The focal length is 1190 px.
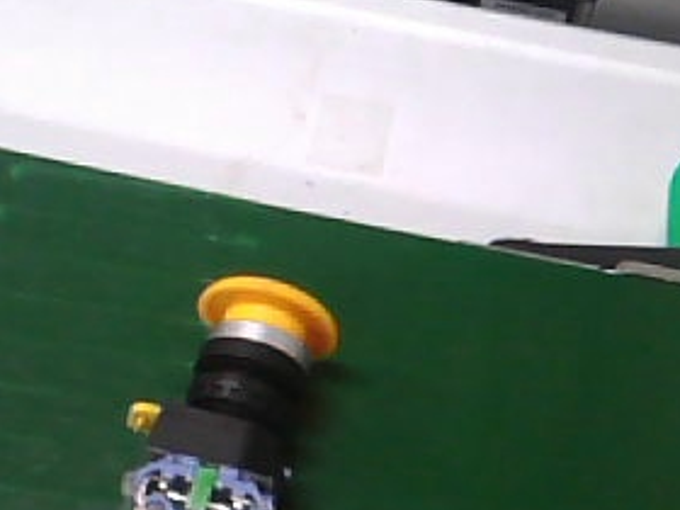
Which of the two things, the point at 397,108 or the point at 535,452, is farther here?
the point at 397,108

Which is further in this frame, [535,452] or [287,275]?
[287,275]

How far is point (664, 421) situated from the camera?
0.33 metres

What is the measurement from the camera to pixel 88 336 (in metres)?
0.33

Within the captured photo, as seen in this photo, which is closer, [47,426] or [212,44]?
[47,426]

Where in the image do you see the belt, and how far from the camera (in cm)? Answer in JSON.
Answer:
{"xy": [588, 477], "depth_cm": 31.9}

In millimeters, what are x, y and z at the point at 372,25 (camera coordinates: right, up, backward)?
(14, 98, -513)

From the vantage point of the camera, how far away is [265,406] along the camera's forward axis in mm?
296

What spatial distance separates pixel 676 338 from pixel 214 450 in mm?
143

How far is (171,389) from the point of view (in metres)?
0.33

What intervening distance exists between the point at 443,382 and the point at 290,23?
228mm

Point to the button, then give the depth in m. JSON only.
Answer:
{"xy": [219, 455], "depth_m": 0.284}

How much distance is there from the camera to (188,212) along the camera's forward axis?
360 mm

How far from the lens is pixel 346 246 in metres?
0.36

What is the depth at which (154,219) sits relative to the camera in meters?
0.36

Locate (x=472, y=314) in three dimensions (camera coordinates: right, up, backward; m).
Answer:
(0.038, -0.017, -0.346)

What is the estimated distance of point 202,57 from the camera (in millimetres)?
494

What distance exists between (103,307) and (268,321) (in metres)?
0.06

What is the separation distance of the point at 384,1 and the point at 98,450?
27.5cm
